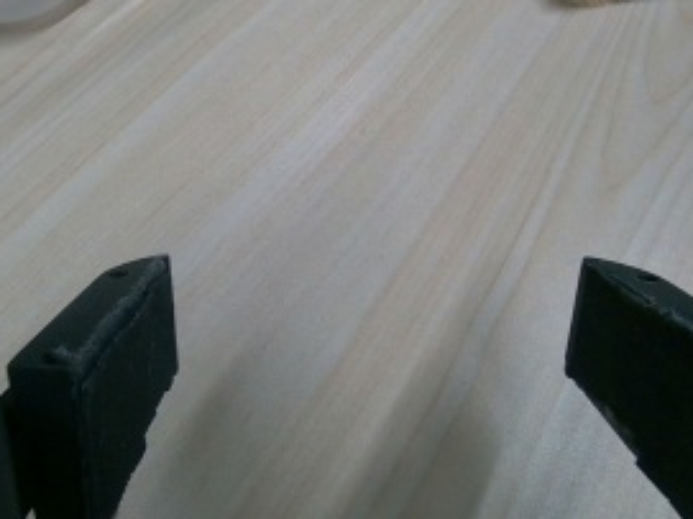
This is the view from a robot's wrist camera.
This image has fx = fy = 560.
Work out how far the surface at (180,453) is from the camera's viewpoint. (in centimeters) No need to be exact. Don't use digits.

eleven centimetres

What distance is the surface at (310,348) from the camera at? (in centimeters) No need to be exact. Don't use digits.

thirteen centimetres

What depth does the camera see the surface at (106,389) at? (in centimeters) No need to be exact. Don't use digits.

seven centimetres

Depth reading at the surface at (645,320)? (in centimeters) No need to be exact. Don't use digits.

eight centimetres

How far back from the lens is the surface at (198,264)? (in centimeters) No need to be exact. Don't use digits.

thirteen centimetres

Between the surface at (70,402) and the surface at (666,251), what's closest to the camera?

the surface at (70,402)

